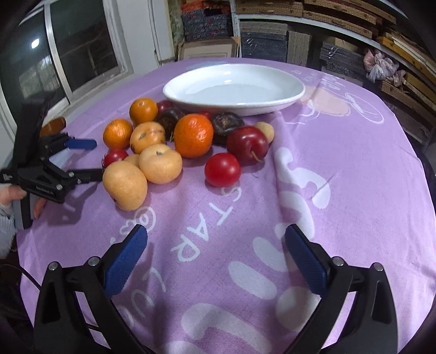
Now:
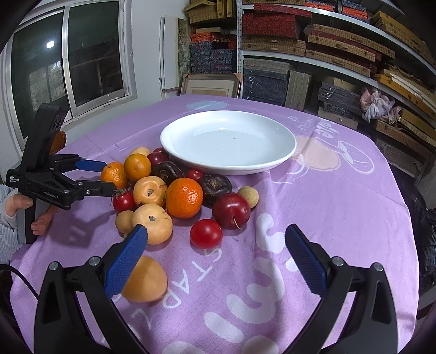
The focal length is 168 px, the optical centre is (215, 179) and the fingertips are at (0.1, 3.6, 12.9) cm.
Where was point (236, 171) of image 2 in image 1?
[246, 110]
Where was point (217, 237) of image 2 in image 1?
[235, 172]
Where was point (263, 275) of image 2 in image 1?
[291, 210]
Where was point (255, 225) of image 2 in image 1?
[274, 159]
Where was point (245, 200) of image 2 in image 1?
[261, 132]
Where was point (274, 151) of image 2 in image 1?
[283, 95]
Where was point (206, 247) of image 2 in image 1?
[224, 185]
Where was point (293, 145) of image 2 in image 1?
[302, 88]
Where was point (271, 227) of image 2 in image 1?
[291, 161]
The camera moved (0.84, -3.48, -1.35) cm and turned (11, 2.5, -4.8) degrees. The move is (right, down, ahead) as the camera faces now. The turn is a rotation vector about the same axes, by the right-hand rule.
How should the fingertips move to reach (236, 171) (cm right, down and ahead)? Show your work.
In image 1: (246, 110)
Lens distortion: too large to triangulate
Depth ≈ 22.3 cm
Right of the camera = (x - centre x) × depth / focal length = (236 - 215) × 22.3 / 168 = 2.8 cm
Down from the camera = (y - centre y) × depth / focal length = (171 - 179) × 22.3 / 168 = -1.1 cm
From the fingertips = (right, down, depth) - fingertips = (2.8, -1.1, 22.3) - (0.1, 3.6, 12.9) = (2.7, -4.7, 9.4) cm
Would the fingertips close on that exact spot? no
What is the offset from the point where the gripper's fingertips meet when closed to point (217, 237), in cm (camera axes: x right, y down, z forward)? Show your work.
In image 1: (235, 172)
Lens distortion: too large to triangulate
Depth ≈ 15.4 cm
Right of the camera ≈ 0.2 cm
Down from the camera ≈ 5.6 cm
From the fingertips = (right, down, depth) - fingertips = (0.2, 5.6, 15.4) - (0.1, 3.6, 12.9) = (0.1, 2.0, 2.5) cm
Would the fingertips close on that exact spot? no
